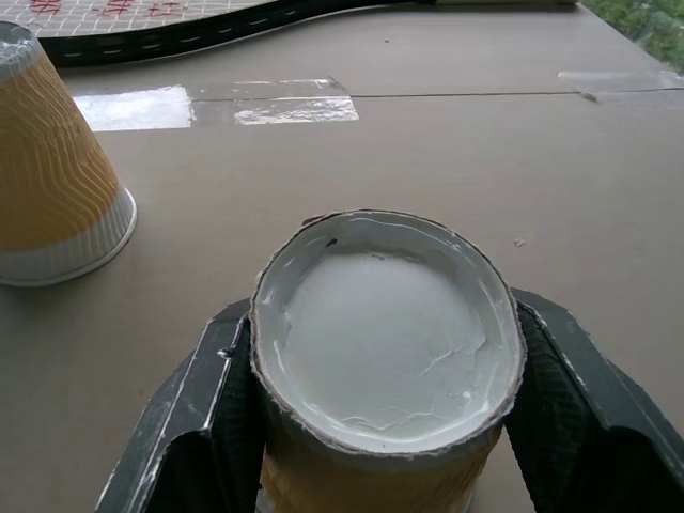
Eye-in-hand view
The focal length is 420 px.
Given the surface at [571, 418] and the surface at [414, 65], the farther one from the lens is the surface at [414, 65].
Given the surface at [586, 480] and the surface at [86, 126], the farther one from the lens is the surface at [86, 126].
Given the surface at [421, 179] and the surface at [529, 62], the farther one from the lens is the surface at [529, 62].
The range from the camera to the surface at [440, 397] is 7.1 centimeters.
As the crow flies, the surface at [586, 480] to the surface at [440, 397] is 2.4 centimeters.
